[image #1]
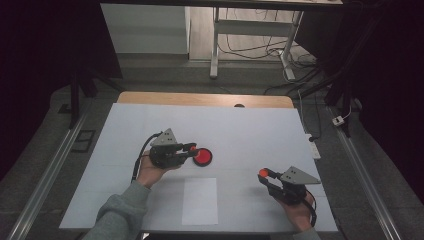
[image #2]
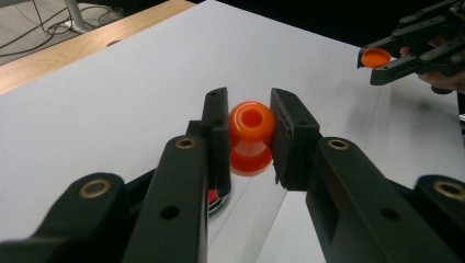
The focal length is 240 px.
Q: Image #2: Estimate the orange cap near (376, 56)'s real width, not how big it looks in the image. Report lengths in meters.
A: 0.029
